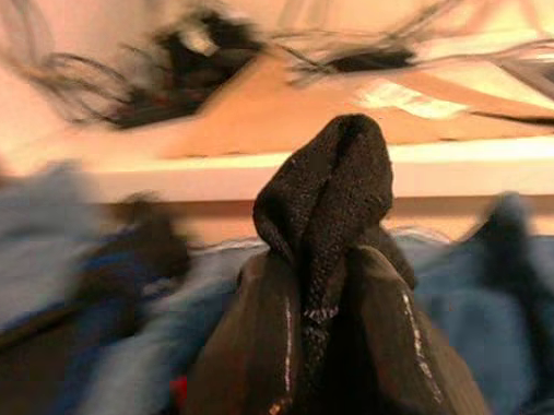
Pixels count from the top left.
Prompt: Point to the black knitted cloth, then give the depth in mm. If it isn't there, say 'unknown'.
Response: column 330, row 180, 92 mm

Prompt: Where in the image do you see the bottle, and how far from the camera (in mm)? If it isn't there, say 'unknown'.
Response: unknown

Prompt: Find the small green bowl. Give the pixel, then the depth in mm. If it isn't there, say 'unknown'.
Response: unknown

